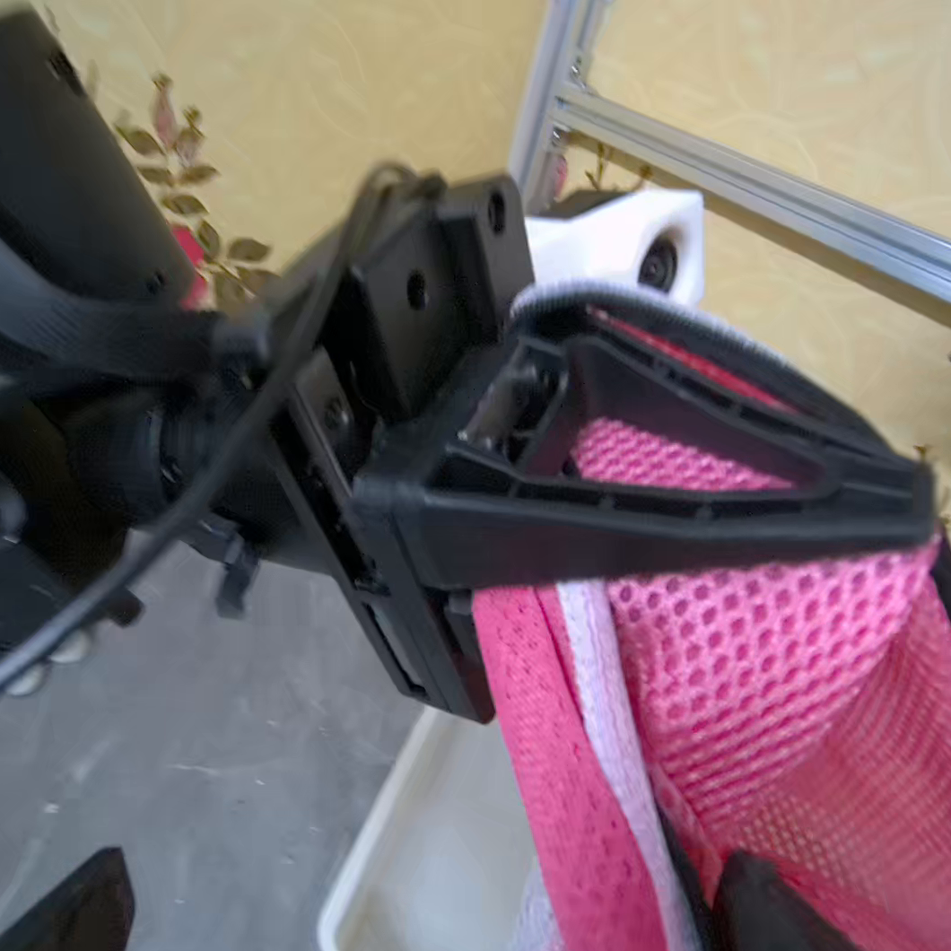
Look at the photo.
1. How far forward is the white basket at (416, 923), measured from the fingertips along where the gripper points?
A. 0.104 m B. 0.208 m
B
